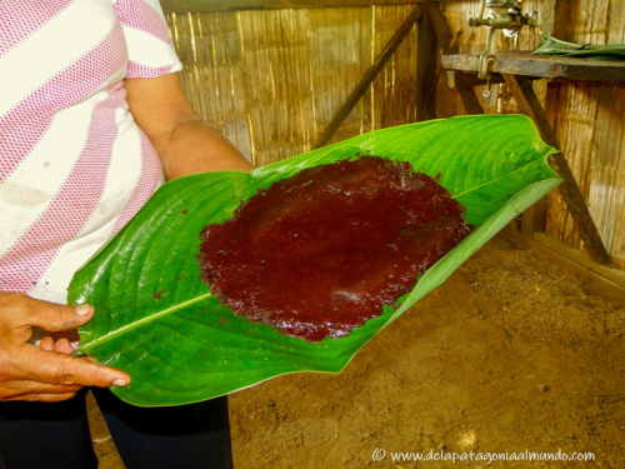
Q1. Kindly provide the distance between the dark red chocolate paste at x=330, y=247 and the large green banana leaf at x=249, y=352. I need it in inches. Roughly is fine. Tell me briefly.
A1. I get 6 in.

Q2. check: width of the large green banana leaf at x=249, y=352 < 20 in?
A2. yes

Q3. What is the real-world size of the dark red chocolate paste at its longest (inches)? Roughly is fine. Tell me briefly.
A3. around 12 in

